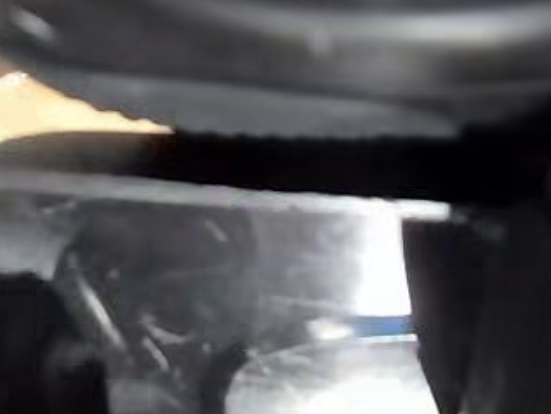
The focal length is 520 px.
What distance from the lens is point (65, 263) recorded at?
0.656 feet

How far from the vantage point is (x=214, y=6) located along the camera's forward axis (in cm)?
5.5

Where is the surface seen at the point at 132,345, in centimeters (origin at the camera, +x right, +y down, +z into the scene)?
(-5.9, 6.0, 23.5)

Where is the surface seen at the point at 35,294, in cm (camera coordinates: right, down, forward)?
(-7.8, 3.1, 19.5)

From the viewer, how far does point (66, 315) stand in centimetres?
20.9

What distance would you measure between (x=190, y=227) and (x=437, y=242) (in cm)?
12.1

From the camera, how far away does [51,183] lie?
117 millimetres

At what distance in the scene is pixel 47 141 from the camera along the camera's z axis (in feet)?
0.405

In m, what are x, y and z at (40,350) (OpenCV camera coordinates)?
(-0.082, 0.052, 0.204)

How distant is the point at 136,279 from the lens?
0.722ft

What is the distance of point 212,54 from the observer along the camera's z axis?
5.8 centimetres

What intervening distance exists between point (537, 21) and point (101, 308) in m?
0.203

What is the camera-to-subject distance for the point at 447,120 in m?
0.059

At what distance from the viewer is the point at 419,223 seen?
10.6 centimetres

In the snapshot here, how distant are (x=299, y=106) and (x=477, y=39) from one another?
2.1 centimetres

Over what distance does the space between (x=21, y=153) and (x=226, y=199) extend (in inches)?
1.93

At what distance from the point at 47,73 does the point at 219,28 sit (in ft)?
0.078
